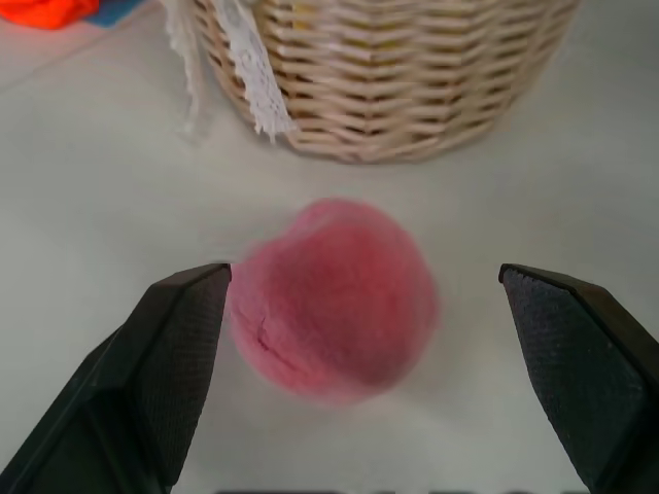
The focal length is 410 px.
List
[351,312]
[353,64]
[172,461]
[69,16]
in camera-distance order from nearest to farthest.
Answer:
[172,461] → [351,312] → [353,64] → [69,16]

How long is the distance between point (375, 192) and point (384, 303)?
9.2 centimetres

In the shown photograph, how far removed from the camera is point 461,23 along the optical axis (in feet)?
0.47

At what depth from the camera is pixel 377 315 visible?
0.12 m

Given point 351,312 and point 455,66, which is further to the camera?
point 455,66

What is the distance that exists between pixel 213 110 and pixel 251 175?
5.4 cm

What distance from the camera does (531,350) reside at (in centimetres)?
9.0

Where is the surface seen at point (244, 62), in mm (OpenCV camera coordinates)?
(-36, -79, 171)

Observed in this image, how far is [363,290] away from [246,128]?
0.470ft

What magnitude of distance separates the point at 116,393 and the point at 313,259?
66 mm

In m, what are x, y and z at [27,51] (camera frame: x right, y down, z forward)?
(-0.201, -0.131, 0.268)

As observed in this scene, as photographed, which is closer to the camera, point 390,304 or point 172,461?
point 172,461

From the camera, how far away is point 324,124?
0.18 metres

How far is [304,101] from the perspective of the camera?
178 millimetres

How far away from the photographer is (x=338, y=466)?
132 mm

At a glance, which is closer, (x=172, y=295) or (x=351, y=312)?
(x=172, y=295)

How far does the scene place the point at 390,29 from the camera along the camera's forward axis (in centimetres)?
14.4

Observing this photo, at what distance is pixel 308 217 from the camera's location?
13.0 centimetres

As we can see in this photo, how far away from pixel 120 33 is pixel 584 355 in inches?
12.66

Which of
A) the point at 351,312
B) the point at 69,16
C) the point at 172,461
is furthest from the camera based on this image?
the point at 69,16

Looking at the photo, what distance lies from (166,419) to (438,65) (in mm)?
152

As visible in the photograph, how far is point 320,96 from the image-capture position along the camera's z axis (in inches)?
6.81

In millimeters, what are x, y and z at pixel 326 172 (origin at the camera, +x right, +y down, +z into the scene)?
(-1, -38, 205)
